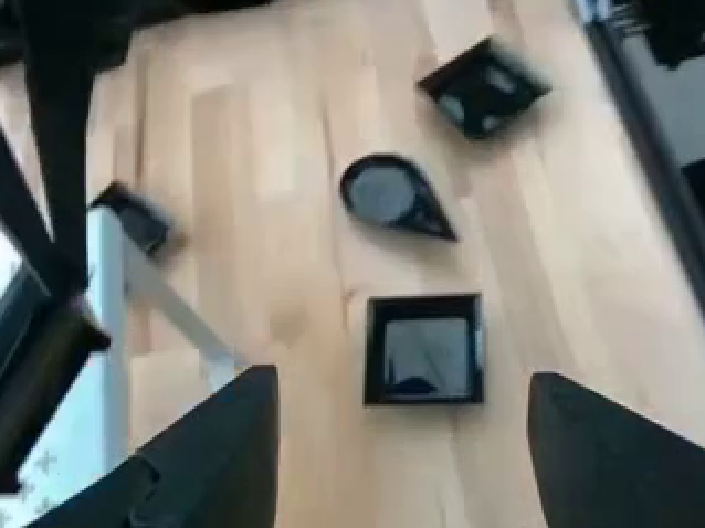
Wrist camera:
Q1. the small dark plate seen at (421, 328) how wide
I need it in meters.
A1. ~0.062 m

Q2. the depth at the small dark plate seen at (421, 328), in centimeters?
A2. ~39.8 cm

